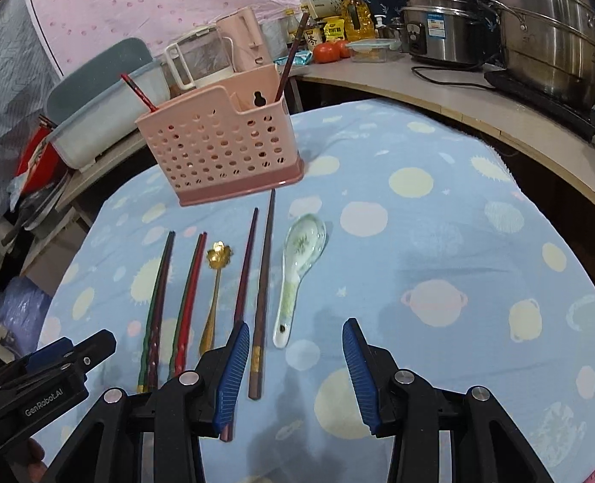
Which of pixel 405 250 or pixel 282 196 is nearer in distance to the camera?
pixel 405 250

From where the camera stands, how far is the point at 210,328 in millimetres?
206

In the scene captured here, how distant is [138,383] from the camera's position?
17.8cm

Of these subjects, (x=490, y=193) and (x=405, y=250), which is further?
(x=490, y=193)

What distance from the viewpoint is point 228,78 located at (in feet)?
0.917

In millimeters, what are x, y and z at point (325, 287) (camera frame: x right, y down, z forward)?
(23, 37, 211)

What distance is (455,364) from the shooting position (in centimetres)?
14.1

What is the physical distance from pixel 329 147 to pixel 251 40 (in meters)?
0.628

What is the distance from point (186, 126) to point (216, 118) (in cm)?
3.9

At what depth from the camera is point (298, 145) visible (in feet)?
1.314

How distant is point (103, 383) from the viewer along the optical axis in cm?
18.5

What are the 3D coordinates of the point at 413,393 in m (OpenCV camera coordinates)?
(0.035, 0.045, 0.065)

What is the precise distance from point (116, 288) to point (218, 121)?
0.240 m

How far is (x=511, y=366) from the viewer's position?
12.4 cm

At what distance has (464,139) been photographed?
12.98 inches

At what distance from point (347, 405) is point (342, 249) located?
0.134 metres

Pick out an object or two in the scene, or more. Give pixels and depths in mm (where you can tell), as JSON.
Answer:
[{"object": "large steel steamer pot", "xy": [550, 34]}, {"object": "white ceramic soup spoon", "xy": [300, 270], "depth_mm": 225}, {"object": "pink jug", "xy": [245, 39], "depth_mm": 663}, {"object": "clear kettle", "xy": [197, 62]}, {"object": "rice cooker", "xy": [439, 30]}, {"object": "wooden counter", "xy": [444, 91], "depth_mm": 409}]
